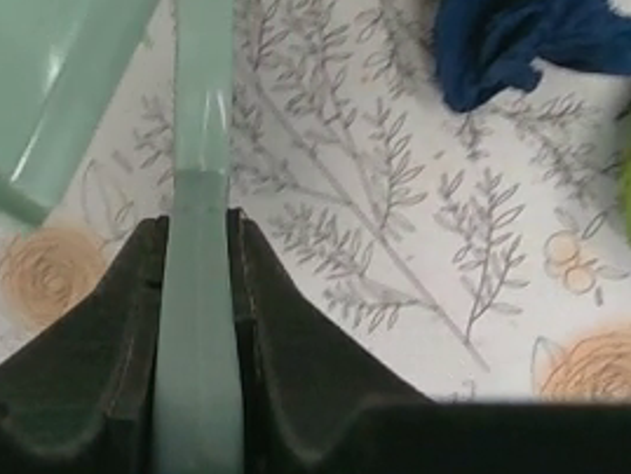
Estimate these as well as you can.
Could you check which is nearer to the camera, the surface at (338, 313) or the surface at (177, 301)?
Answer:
The surface at (177, 301).
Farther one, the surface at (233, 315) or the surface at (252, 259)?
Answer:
The surface at (252, 259).
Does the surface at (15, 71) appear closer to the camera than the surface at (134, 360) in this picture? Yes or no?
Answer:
No.
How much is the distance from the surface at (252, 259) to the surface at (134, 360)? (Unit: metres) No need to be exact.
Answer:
0.04 m.
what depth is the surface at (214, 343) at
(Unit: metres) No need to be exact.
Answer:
0.10 m.
